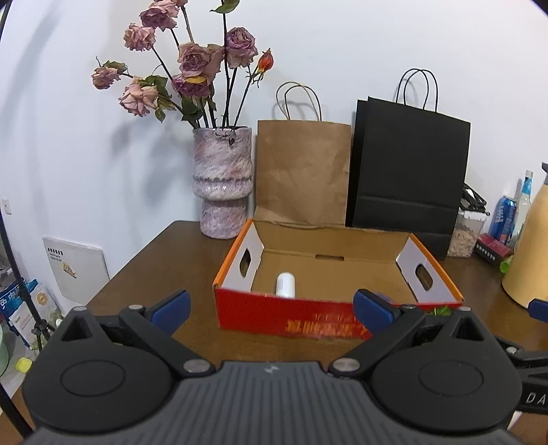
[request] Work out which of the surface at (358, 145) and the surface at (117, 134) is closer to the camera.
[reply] the surface at (358, 145)
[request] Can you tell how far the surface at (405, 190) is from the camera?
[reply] 468 mm
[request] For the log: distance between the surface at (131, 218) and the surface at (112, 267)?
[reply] 247 mm
